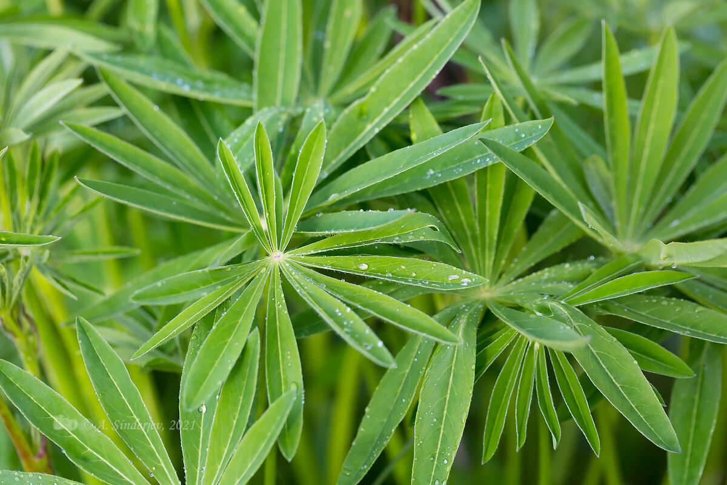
Is the green leaf located at (x=654, y=127)'s width under 30 millimetres? yes
What's the distance to the green leaf located at (x=654, y=127) from the camera position? [millimeters] The depth is 350 millimetres.
Width across the palmate leaf rosette located at (x=301, y=279), please. [millimeters] Maybe 126 millimetres.
I need to know which is larger in reality, the lupine leaf located at (x=283, y=364) or the green leaf located at (x=654, y=127). The green leaf comes out bigger.
